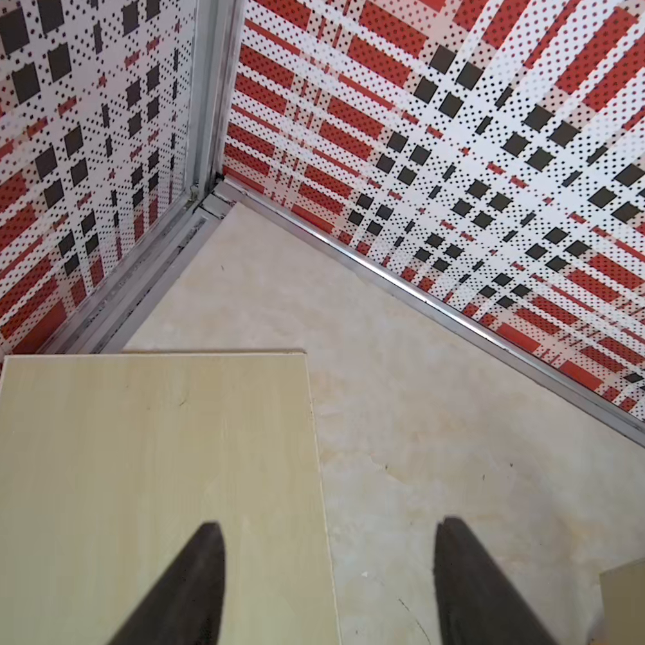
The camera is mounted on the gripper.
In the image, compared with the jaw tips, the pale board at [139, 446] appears higher.
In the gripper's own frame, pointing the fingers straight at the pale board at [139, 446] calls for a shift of 18.1 cm left and 21.8 cm down.
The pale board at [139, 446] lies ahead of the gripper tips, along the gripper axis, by 24.9 cm.
